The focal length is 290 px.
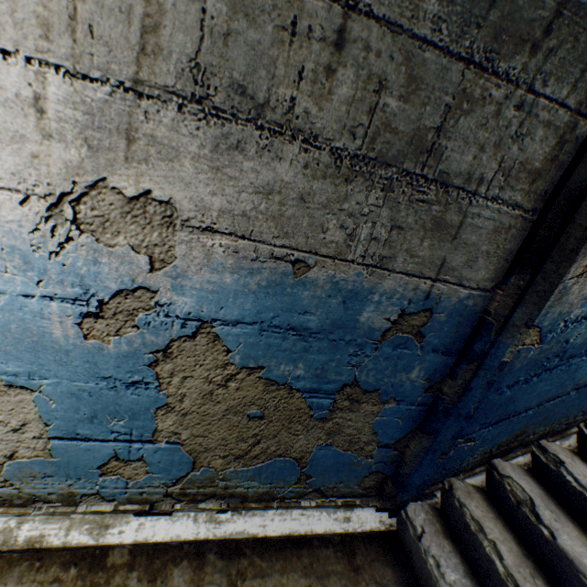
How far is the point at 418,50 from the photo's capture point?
2.77ft

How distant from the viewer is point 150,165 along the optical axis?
2.83 feet

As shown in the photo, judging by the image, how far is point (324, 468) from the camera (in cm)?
159

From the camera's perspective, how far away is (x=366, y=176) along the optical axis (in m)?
0.98

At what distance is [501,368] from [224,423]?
1359mm

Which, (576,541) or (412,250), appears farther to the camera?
(576,541)

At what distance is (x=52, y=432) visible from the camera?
3.92 ft

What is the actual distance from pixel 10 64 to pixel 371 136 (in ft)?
3.17

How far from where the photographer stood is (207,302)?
1.07 metres

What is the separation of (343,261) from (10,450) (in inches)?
60.8

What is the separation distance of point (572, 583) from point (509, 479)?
45 cm

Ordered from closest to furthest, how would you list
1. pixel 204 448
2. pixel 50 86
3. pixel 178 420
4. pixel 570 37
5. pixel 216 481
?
pixel 50 86 → pixel 570 37 → pixel 178 420 → pixel 204 448 → pixel 216 481

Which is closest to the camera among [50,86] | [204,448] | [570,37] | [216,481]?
[50,86]

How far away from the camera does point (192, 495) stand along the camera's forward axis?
150 cm

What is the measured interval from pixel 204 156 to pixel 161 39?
10.9 inches

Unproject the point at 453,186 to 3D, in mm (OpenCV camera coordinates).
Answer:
(572, -382, 1049)

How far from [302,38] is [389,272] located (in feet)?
2.59

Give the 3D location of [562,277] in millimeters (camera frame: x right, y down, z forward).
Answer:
(1162, -69, 1267)

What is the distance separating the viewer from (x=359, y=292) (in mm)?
1165

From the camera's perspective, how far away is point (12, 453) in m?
1.20

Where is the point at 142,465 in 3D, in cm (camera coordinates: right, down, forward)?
(-70, 79, 136)

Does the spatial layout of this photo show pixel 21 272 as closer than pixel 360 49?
No
